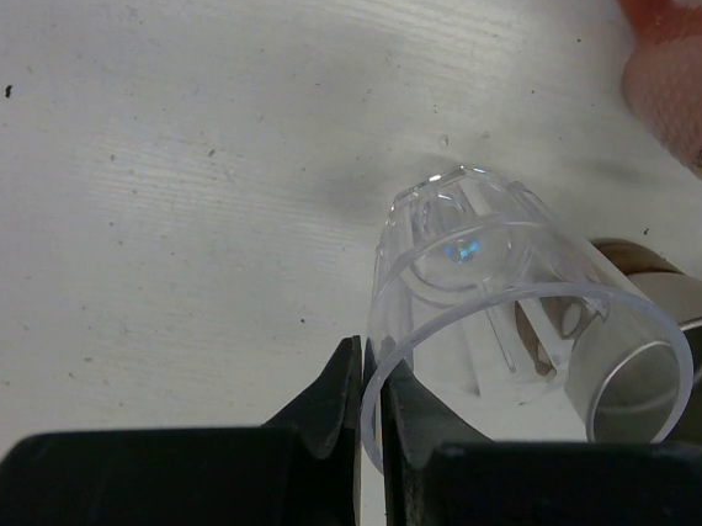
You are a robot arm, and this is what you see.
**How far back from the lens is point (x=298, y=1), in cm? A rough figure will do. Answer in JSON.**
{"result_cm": 19}

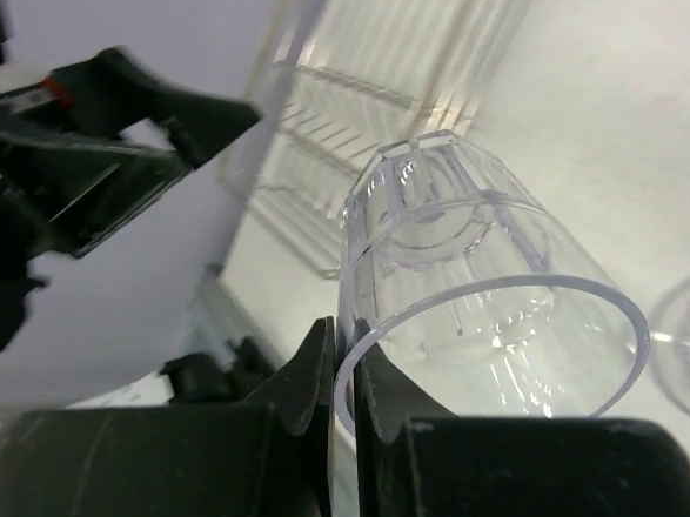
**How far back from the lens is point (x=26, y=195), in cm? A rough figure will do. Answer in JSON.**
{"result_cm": 24}

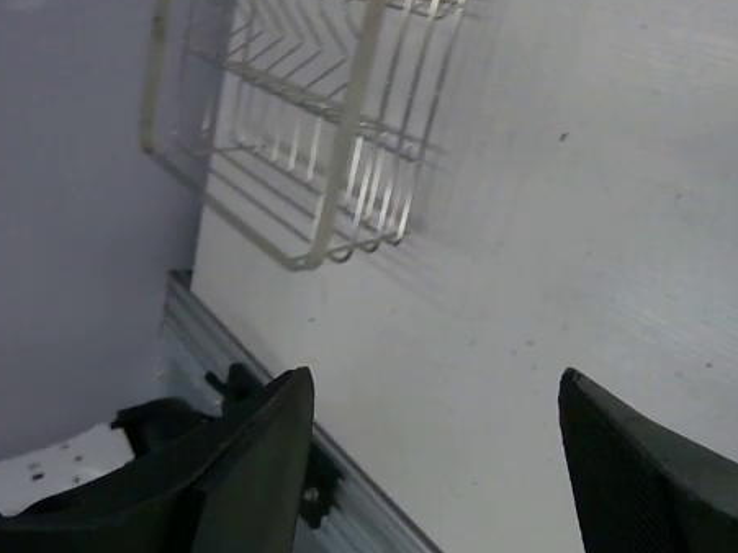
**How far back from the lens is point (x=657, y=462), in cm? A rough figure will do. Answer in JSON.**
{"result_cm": 8}

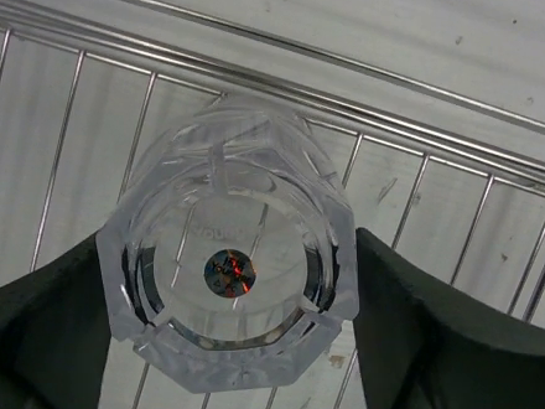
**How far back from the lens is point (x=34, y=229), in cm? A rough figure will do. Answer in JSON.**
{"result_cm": 23}

